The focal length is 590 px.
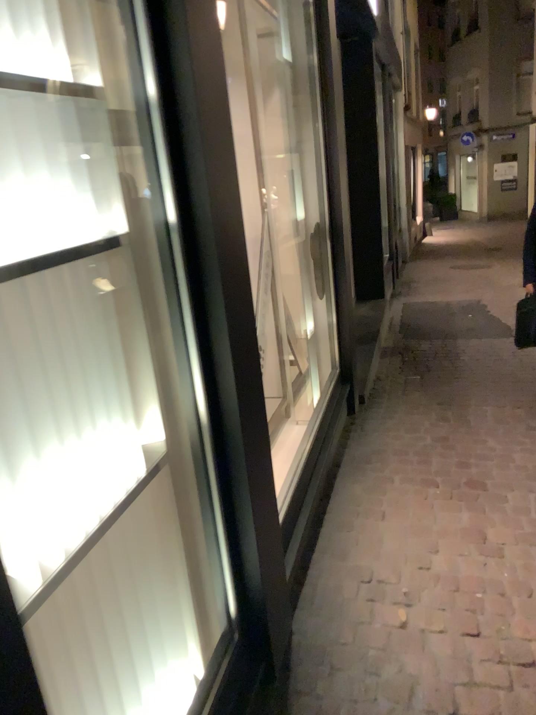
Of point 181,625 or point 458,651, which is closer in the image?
point 458,651

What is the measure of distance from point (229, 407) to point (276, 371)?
2171mm

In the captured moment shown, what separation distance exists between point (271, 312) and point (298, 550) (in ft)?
5.41

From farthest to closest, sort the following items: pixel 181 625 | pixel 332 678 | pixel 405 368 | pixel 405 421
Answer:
1. pixel 405 368
2. pixel 405 421
3. pixel 181 625
4. pixel 332 678

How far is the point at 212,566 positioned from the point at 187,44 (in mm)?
1285

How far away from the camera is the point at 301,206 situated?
343 cm

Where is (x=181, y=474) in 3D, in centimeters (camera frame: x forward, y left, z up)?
(154, 22, -33)

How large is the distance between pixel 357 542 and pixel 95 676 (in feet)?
3.49

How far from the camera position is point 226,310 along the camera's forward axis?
4.62ft

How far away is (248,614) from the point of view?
1629 mm

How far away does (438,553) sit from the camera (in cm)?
223

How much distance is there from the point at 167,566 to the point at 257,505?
72 cm

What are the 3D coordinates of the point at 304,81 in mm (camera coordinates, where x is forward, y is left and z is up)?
(3111, -198, 1415)

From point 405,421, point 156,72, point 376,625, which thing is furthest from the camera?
point 405,421

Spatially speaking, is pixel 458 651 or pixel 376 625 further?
pixel 376 625

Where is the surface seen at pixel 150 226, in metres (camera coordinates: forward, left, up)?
(1.39, 0.27, 0.29)

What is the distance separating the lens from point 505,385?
408cm

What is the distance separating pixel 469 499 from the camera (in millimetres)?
2582

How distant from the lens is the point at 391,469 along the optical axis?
294 cm

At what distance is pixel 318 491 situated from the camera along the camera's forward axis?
267 cm

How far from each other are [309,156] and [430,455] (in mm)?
1737

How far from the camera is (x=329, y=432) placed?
9.91ft
